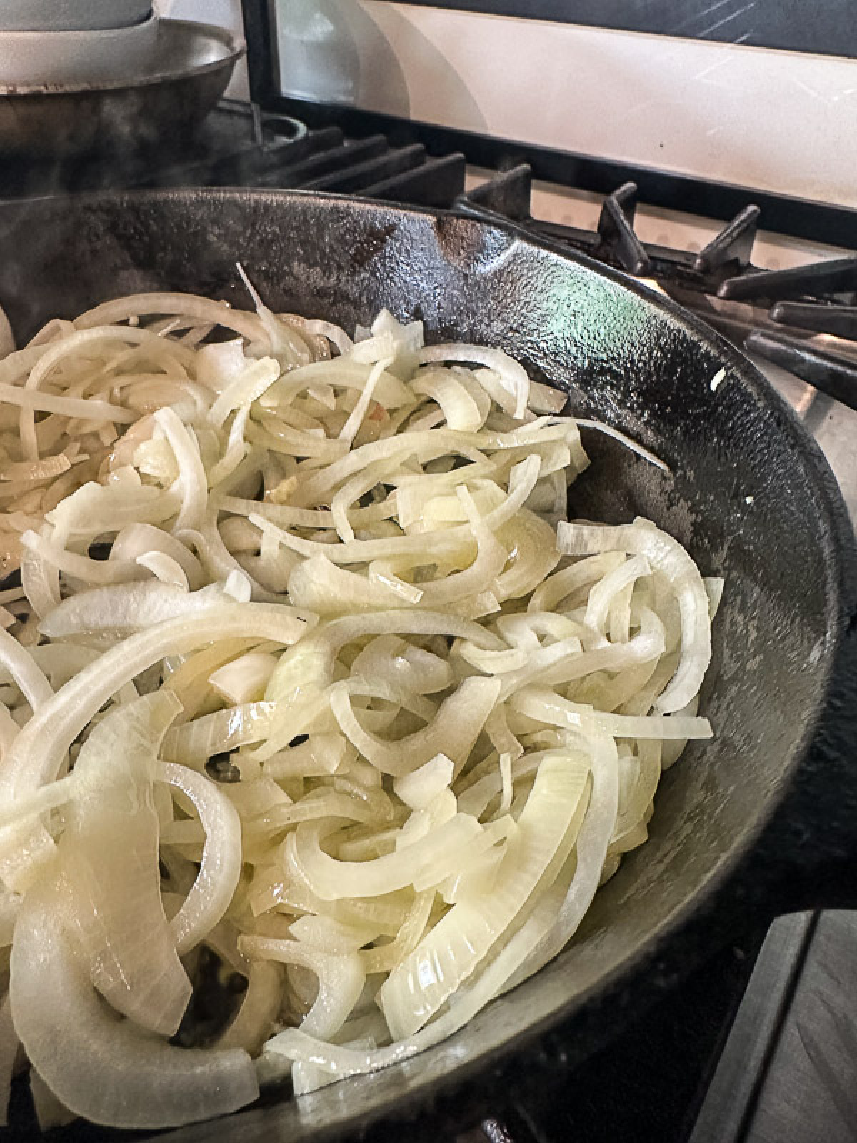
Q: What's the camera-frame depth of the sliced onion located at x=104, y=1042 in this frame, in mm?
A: 226 mm from the camera.
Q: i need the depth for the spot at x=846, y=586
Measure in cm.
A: Roughly 24.9 cm from the viewpoint.
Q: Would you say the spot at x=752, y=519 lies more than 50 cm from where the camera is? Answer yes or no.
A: No.
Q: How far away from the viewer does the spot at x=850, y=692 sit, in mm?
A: Roughly 228 mm from the viewpoint.
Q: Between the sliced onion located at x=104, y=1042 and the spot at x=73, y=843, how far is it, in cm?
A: Estimated: 4.1 cm.
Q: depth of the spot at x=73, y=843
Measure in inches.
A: About 9.7 in from the camera.
